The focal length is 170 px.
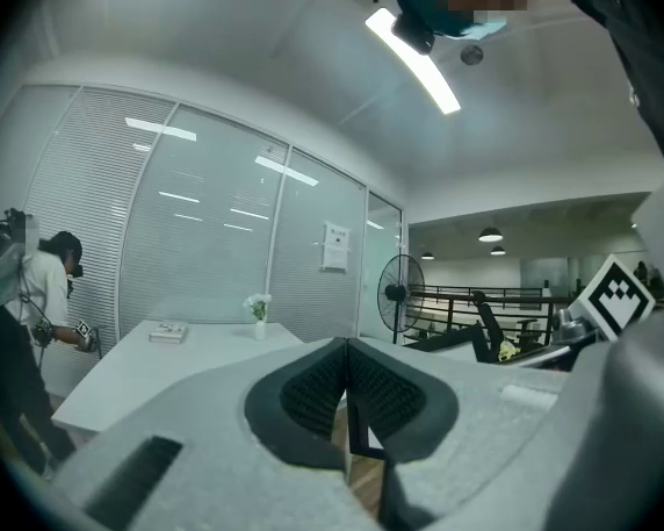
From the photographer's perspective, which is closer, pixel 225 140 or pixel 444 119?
pixel 225 140

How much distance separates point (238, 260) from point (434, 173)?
307.3 centimetres

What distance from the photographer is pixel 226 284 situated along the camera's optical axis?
3.980ft

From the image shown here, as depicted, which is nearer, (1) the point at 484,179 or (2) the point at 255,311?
(2) the point at 255,311

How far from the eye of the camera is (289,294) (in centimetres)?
152.5

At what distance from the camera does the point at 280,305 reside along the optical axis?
58.01 inches

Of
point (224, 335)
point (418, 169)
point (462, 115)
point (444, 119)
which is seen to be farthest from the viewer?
point (418, 169)

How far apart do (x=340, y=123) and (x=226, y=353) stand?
2532mm

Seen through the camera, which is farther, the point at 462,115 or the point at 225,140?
the point at 462,115

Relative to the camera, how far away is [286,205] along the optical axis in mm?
1494

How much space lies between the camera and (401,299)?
1.66m

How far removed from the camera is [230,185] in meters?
1.20

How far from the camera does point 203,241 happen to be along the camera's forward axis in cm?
110.4

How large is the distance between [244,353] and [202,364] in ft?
0.70

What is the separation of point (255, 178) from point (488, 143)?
2.95m

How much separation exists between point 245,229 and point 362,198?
1.46 metres

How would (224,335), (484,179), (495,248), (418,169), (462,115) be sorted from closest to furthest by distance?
(224,335) < (462,115) < (484,179) < (418,169) < (495,248)

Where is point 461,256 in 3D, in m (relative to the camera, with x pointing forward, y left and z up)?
(4.812, -4.172, 0.255)

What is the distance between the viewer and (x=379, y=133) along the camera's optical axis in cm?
203.9

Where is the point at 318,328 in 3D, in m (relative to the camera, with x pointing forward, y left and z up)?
(1.702, 0.136, -0.624)

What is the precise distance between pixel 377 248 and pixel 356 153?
4.313 ft

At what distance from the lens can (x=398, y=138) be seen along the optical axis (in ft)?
6.79

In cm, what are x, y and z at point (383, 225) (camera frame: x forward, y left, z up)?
(244.5, -75.3, 57.7)
